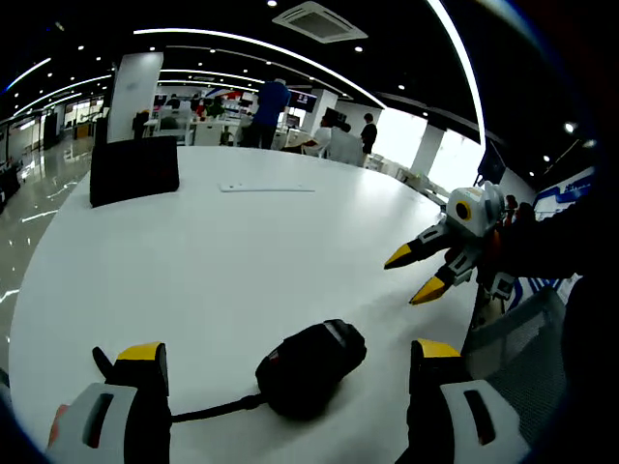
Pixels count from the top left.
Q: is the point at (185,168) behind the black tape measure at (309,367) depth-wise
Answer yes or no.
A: yes
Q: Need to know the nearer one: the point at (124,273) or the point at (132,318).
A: point at (132,318)
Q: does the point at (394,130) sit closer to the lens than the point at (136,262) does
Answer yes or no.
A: no
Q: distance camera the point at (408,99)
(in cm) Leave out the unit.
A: 378.9
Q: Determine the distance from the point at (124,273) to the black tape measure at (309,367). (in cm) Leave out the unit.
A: 25.3
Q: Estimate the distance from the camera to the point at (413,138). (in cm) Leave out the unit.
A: 450.2
